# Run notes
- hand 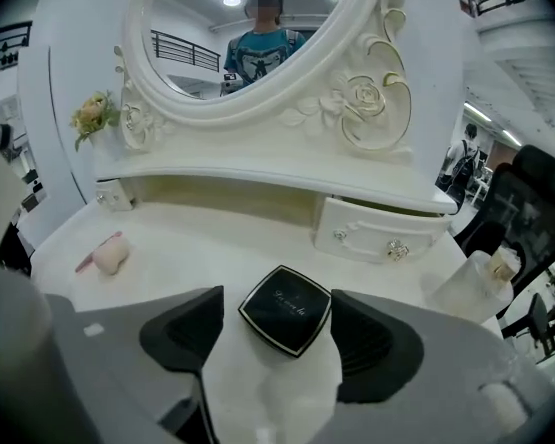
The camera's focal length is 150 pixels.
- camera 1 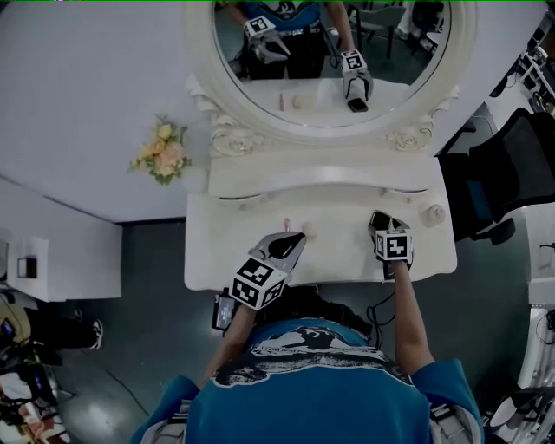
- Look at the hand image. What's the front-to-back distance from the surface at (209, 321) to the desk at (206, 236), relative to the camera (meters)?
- 0.140 meters
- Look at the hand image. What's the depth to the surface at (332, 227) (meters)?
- 0.160 meters
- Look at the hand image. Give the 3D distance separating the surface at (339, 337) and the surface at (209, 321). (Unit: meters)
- 0.074 meters
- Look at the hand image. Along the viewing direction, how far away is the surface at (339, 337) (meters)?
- 0.073 meters
